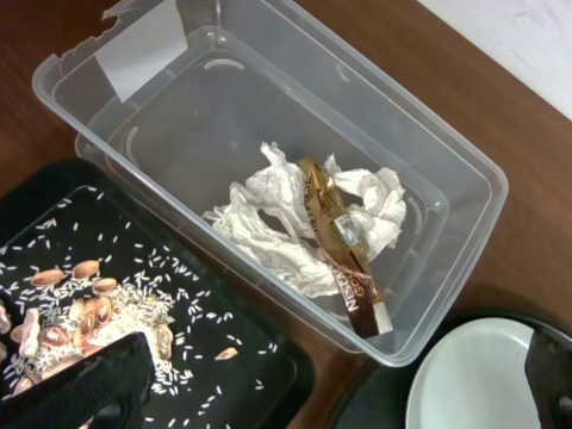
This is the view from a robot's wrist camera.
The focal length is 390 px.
What is the distance between the camera and the black tray at (x=70, y=196)? No need to be exact. Answer in a sentence.
Answer:
In this image, the depth of the black tray at (x=70, y=196) is roughly 33 cm.
which way to nudge the arm for the pale plate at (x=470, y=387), left or right
Answer in a sentence.
Answer:
With the gripper as reference, the pale plate sits to the right.
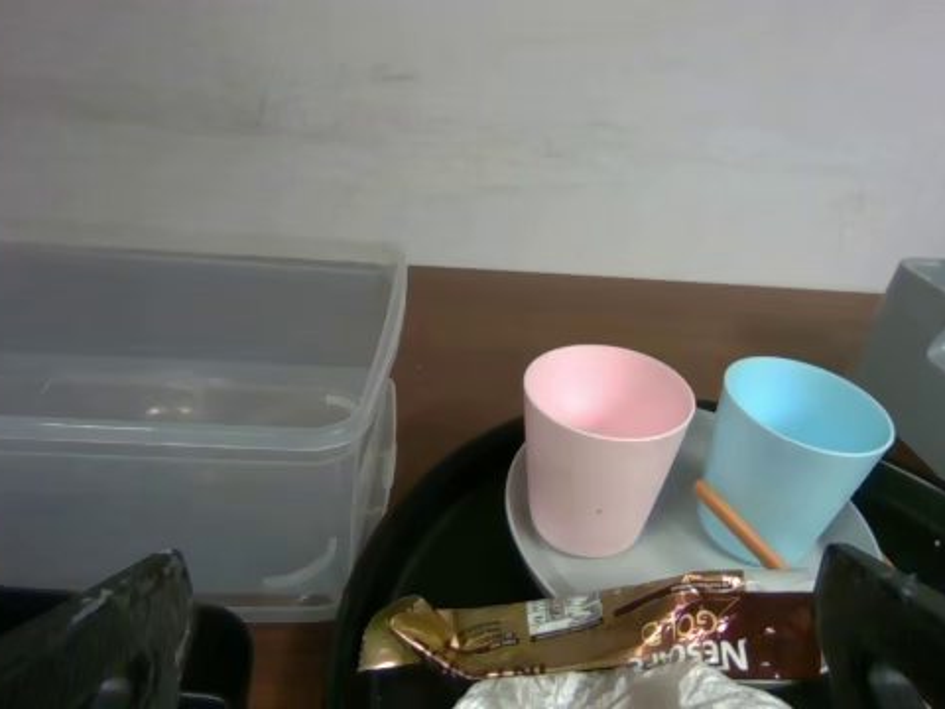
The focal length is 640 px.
What is the distance between the camera and the pale plate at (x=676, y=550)? No need to be exact. Answer in a sentence.
Answer:
In this image, the depth of the pale plate is roughly 33 cm.
which way to nudge the arm for the pale plate, left or right
Answer in a sentence.
Answer:
With the gripper as reference, the pale plate sits to the right.
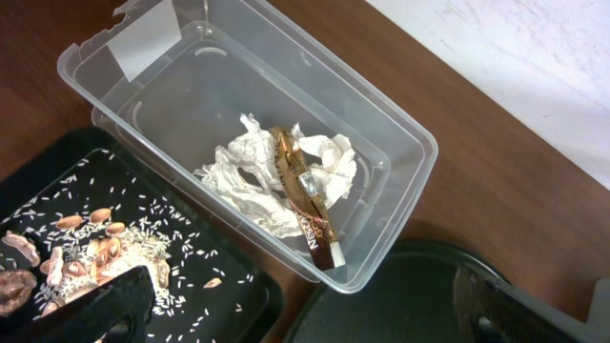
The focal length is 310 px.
What is the distance between the camera and the shallow black tray at (x=88, y=155)? No need to be exact. Answer in a sentence.
Answer:
In this image, the depth of the shallow black tray at (x=88, y=155) is roughly 33 cm.
which way to nudge the arm for the shallow black tray at (x=88, y=155), left or right
Answer in a sentence.
Answer:
With the gripper as reference, the shallow black tray at (x=88, y=155) sits to the left.
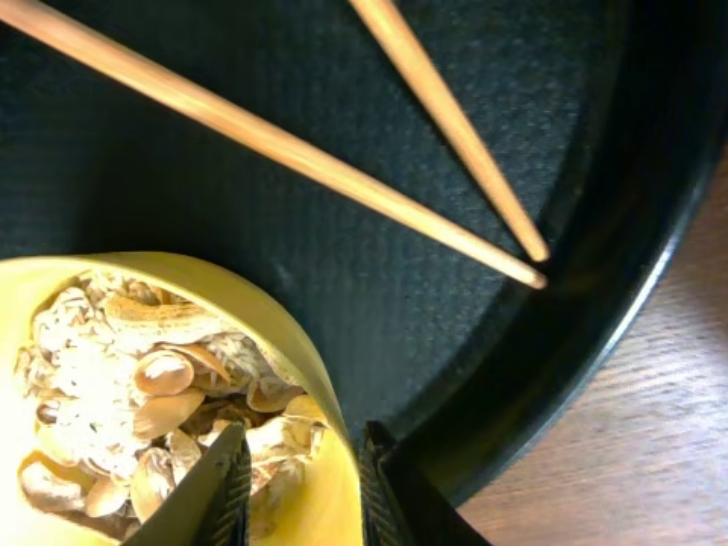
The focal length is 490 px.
What is the distance between the camera and the shallow black tray at (x=46, y=166)? No need to be exact. Answer in a sentence.
Answer:
In this image, the depth of the shallow black tray at (x=46, y=166) is roughly 14 cm.
which way to nudge the arm for the shallow black tray at (x=46, y=166), left or right
Answer in a sentence.
Answer:
With the gripper as reference, the shallow black tray at (x=46, y=166) sits to the left.
